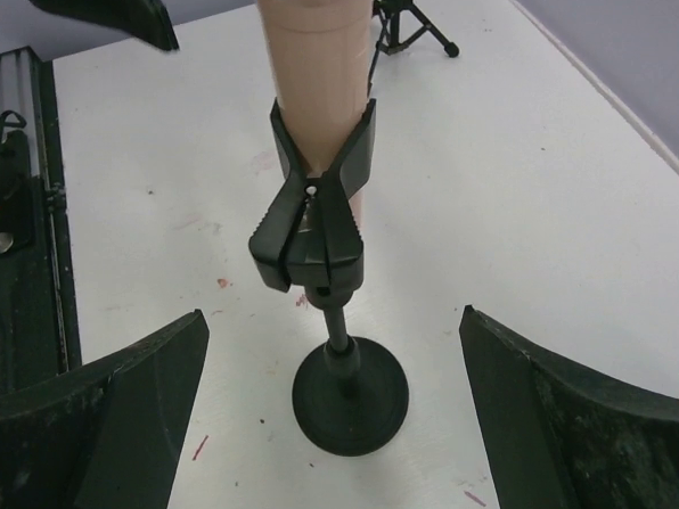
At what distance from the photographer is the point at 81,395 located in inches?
3.29

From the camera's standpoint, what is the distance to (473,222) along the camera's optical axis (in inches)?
20.01

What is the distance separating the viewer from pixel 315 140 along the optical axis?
0.549 ft

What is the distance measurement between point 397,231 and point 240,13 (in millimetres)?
487

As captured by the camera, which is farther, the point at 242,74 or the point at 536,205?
the point at 242,74

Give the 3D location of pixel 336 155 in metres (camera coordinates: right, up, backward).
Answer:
(-0.001, 0.038, -0.172)

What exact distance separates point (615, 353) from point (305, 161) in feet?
1.313

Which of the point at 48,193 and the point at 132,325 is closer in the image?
the point at 132,325

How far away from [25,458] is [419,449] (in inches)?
14.91

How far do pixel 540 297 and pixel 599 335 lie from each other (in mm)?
66

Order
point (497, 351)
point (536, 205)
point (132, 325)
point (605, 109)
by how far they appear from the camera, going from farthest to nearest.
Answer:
point (605, 109) > point (536, 205) > point (132, 325) > point (497, 351)

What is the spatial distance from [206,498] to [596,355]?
0.387m

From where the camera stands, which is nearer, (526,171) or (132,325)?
(132,325)

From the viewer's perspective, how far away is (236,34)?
0.707 metres

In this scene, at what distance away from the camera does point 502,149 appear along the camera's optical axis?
557 mm

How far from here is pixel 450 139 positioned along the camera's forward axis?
1.875 ft

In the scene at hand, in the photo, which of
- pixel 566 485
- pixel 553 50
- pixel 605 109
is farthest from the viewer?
pixel 553 50

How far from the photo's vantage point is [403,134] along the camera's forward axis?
22.85 inches

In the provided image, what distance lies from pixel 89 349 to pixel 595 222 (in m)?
0.567

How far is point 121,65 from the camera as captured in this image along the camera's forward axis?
69.0 cm

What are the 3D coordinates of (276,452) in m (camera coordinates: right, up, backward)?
(-0.057, -0.181, -0.404)

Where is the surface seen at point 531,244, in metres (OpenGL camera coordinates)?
(0.213, 0.011, -0.489)

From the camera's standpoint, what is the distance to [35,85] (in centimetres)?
69.1
